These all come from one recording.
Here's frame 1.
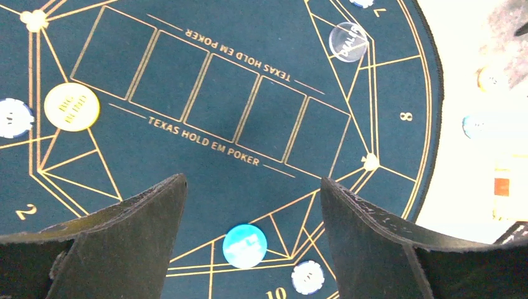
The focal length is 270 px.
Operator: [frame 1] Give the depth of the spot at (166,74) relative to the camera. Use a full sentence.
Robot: The picture puts the spot at (166,74) at a depth of 30.2 cm.
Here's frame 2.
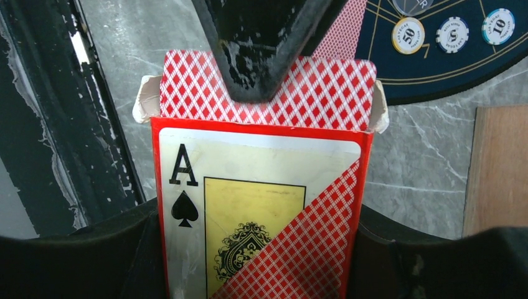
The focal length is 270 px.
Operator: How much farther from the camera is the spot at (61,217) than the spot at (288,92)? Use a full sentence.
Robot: Along the optical axis, the spot at (61,217) is offset behind the spot at (288,92) by 22.8 cm.
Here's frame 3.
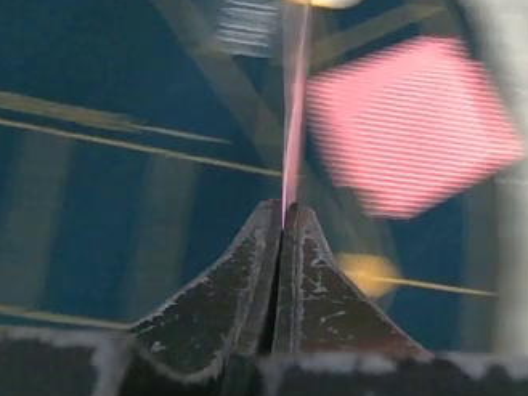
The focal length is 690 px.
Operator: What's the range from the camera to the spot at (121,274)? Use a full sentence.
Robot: In this image, the depth of the spot at (121,274) is roughly 35.1 cm.
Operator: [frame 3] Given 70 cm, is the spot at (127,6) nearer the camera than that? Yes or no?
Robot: Yes.
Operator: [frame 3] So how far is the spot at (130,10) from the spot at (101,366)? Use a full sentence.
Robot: The Euclidean distance from the spot at (130,10) to the spot at (101,366) measures 35.1 cm.
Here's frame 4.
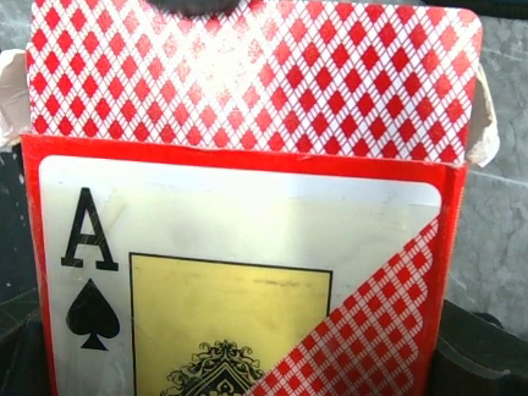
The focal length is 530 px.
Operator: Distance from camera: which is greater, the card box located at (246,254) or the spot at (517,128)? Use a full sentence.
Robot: Between the card box located at (246,254) and the spot at (517,128), the object deeper in the scene is the spot at (517,128).
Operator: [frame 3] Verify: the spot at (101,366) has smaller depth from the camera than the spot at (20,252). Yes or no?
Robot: Yes.
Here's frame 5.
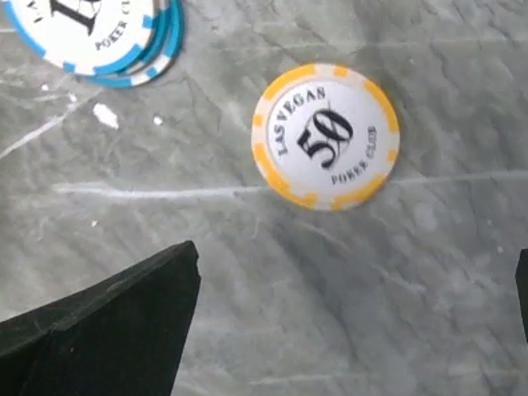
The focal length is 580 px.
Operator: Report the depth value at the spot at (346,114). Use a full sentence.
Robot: The range from the camera to the spot at (346,114) is 15.1 cm.
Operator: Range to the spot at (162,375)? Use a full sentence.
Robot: From where the picture was taken, the spot at (162,375) is about 13.3 cm away.
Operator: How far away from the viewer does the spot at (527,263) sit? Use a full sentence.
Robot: The range from the camera to the spot at (527,263) is 12.9 cm.
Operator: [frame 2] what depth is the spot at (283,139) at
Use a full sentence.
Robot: Along the camera's viewing axis, the spot at (283,139) is 7.6 cm out.
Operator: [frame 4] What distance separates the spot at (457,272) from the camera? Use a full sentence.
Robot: From where the picture was taken, the spot at (457,272) is about 37.6 cm away.
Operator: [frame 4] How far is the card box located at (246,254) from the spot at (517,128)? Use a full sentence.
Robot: Measured point to point, the card box located at (246,254) and the spot at (517,128) are 31.2 cm apart.
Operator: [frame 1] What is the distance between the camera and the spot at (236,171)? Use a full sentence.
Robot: The camera is separated from the spot at (236,171) by 31.3 cm.
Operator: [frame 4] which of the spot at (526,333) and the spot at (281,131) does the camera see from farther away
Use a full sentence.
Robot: Between the spot at (526,333) and the spot at (281,131), the more distant from the lens is the spot at (526,333).
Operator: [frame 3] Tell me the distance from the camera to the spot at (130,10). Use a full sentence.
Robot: Looking through the camera, the spot at (130,10) is about 36.4 cm away.
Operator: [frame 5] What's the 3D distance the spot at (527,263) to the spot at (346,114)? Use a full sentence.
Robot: The actual distance between the spot at (527,263) and the spot at (346,114) is close to 6.0 cm.
